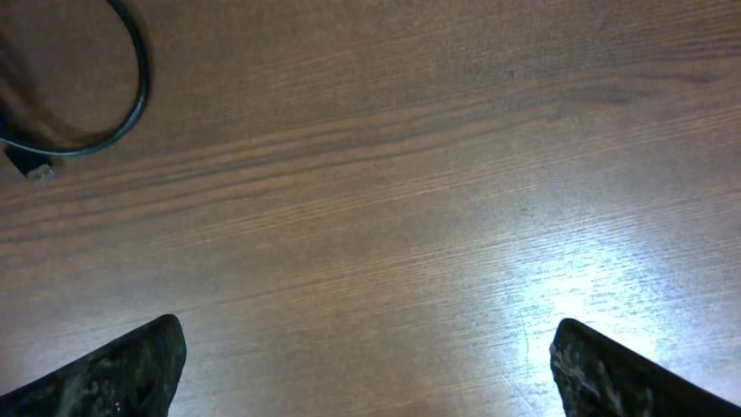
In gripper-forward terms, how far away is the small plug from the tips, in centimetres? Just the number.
16.0
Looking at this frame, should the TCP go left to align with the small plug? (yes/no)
yes
